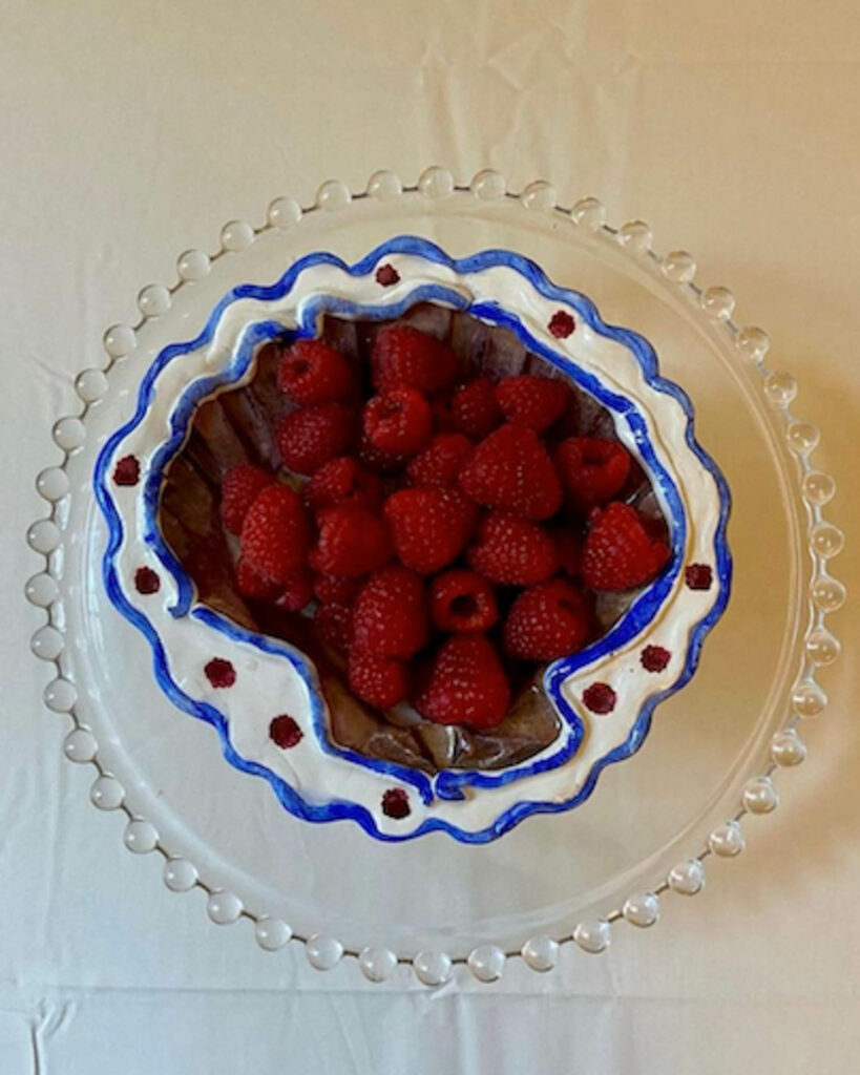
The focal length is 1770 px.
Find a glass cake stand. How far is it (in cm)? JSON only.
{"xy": [543, 851], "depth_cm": 47.9}
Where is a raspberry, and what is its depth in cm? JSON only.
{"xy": [512, 475], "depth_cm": 41.3}
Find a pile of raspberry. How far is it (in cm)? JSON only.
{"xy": [437, 523], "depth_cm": 41.7}
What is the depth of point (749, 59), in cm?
50.2
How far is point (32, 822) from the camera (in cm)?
49.1
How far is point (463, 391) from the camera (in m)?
0.438
